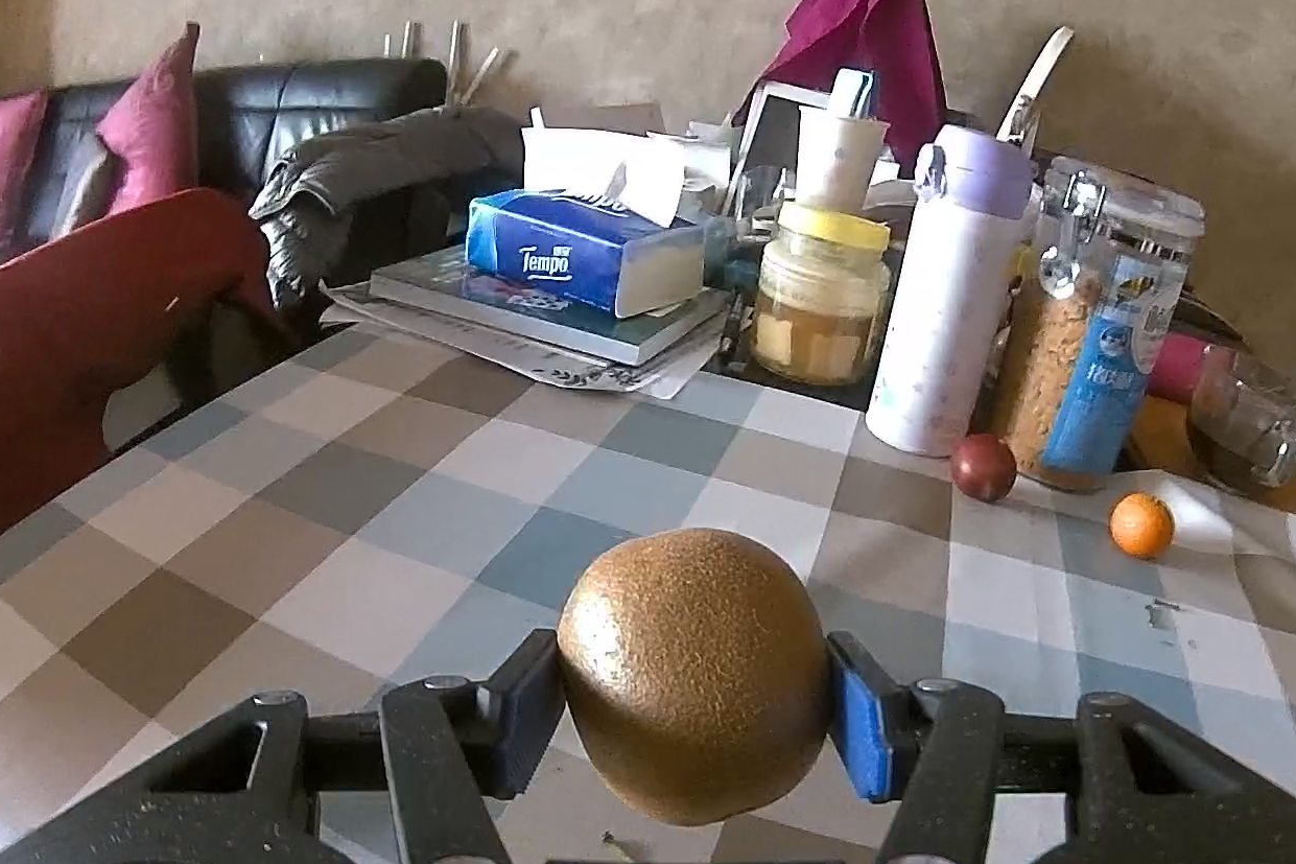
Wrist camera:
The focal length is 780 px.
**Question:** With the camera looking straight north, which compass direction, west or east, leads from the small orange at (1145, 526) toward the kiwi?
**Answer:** West

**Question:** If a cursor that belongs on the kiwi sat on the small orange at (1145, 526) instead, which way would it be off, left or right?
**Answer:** Right

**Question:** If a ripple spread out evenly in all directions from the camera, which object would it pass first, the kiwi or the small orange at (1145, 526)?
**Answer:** The kiwi

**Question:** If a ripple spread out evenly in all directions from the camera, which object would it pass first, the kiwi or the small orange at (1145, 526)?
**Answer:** The kiwi

